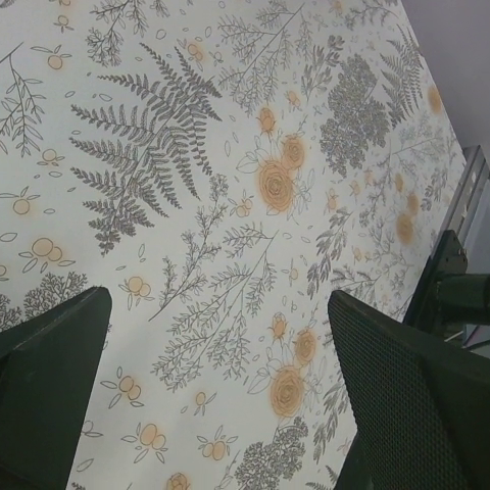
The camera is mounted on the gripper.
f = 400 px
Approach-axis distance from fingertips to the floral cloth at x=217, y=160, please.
0.162 m.

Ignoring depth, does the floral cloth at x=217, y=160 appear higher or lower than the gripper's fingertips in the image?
Higher.

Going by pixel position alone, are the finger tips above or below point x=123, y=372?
Above.

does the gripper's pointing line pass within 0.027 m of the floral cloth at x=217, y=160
Nope.

